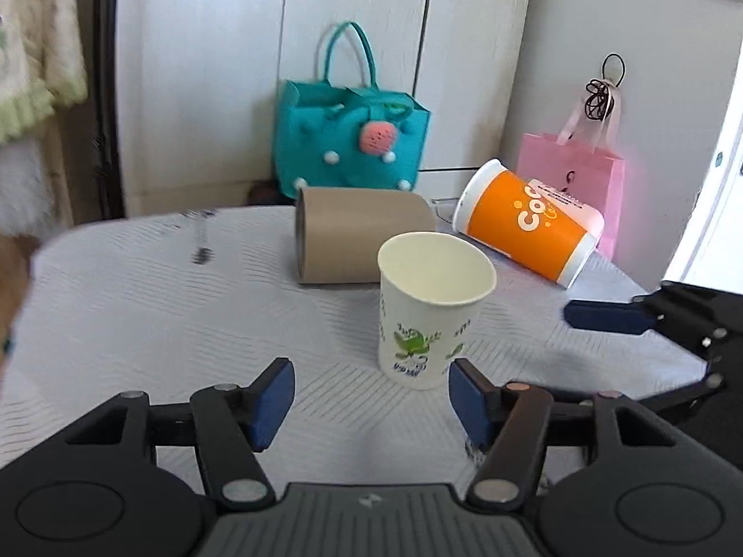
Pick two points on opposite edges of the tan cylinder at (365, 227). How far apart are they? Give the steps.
Real size ≈ 7.3 cm
Edges: (365, 189), (365, 282)
Size in the image = 282 − 189 = 93 px
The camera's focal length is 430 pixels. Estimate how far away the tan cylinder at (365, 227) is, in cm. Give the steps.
Depth = focal length × real size ÷ size in the image = 430 × 7.3 ÷ 93 = 33.8 cm
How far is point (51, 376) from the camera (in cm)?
21.3
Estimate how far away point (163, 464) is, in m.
0.19
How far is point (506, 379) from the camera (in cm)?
28.2
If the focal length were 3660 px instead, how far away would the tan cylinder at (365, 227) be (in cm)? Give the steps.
Depth = focal length × real size ÷ size in the image = 3660 × 7.3 ÷ 93 = 287.3 cm
